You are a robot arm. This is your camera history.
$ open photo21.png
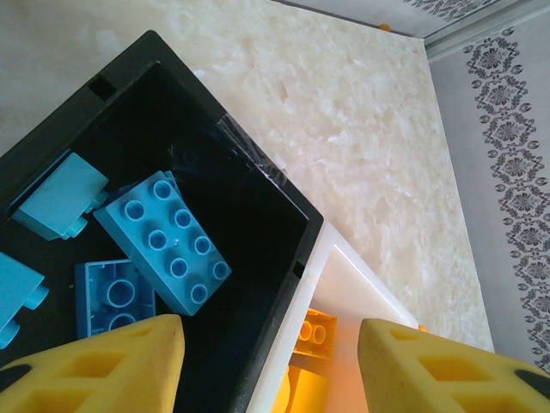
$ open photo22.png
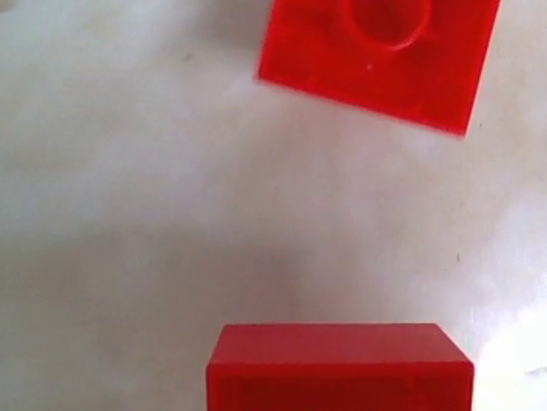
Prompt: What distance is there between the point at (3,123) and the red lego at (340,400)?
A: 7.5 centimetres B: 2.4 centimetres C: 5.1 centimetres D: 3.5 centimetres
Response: A: 7.5 centimetres

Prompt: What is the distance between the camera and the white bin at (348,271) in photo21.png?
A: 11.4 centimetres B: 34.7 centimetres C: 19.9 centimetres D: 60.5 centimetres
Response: C: 19.9 centimetres

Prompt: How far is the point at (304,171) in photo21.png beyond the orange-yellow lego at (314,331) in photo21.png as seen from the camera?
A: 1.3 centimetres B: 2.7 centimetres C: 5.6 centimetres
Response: C: 5.6 centimetres

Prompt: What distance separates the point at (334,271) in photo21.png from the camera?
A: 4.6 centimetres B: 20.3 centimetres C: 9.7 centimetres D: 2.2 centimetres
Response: B: 20.3 centimetres

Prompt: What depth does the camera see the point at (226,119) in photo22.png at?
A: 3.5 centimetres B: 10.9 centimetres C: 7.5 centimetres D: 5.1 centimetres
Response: B: 10.9 centimetres

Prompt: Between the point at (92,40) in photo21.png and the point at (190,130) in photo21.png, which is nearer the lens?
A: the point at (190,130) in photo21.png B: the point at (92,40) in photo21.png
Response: A: the point at (190,130) in photo21.png

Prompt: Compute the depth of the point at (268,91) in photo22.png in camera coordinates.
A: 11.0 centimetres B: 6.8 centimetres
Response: A: 11.0 centimetres

